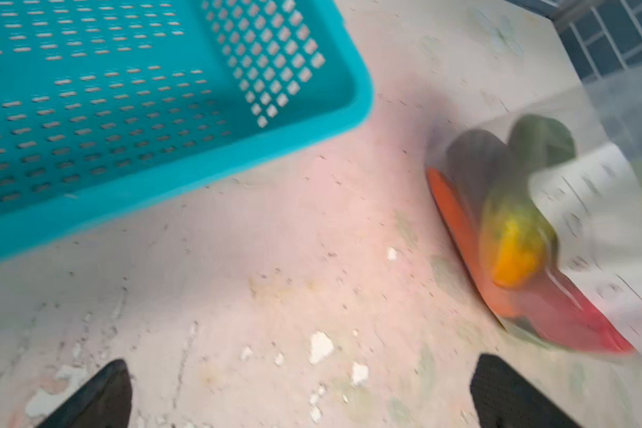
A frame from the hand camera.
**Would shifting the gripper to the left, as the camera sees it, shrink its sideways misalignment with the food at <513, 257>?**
no

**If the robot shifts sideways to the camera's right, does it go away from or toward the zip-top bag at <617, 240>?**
toward

